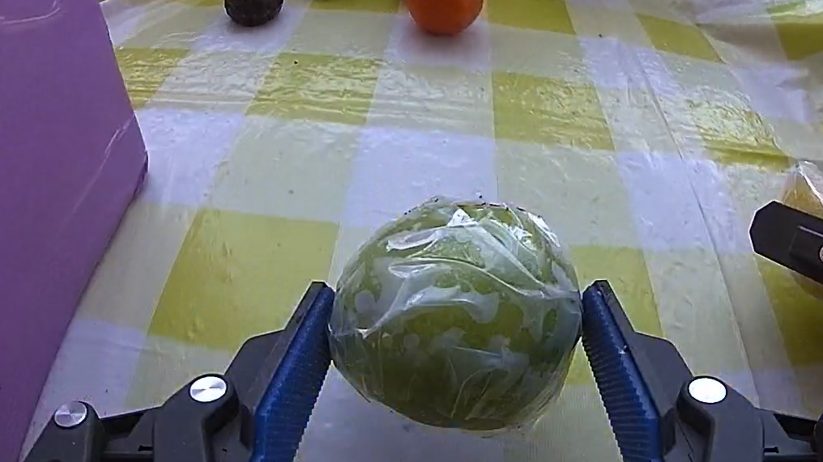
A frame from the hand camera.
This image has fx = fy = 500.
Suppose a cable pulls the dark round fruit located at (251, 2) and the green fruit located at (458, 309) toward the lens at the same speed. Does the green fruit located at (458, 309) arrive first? Yes.
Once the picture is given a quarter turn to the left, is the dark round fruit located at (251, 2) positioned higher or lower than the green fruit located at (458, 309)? Lower.
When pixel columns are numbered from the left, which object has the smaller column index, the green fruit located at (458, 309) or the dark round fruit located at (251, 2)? The dark round fruit.
